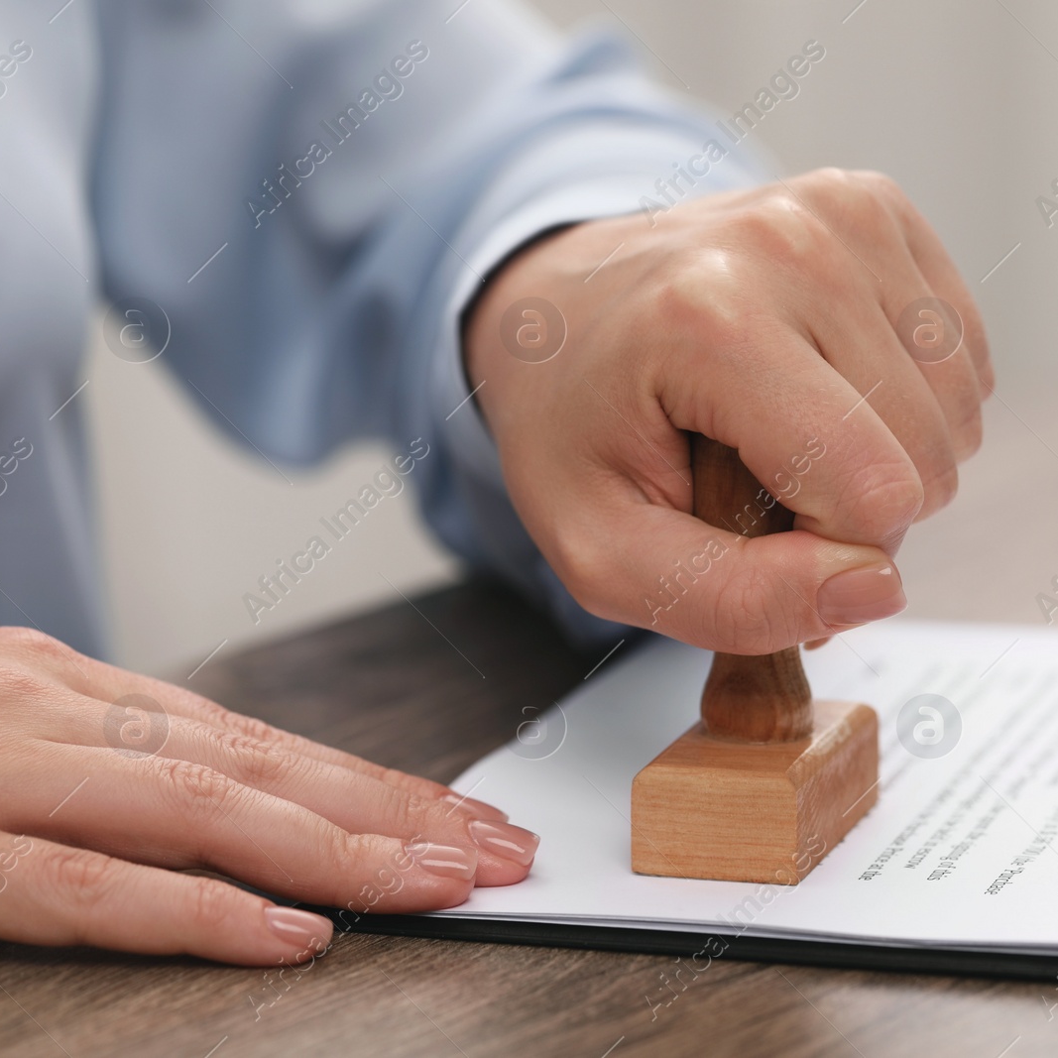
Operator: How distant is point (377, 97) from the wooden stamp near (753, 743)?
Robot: 29.1 cm
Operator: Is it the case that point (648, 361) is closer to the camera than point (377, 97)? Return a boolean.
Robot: true
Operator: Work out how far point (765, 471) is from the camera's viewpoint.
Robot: 41.3 cm
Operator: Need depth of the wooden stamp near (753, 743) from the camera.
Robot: 43.4 cm
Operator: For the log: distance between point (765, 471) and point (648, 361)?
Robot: 3.3 cm
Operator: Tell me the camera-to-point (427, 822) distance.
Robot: 41.2 cm
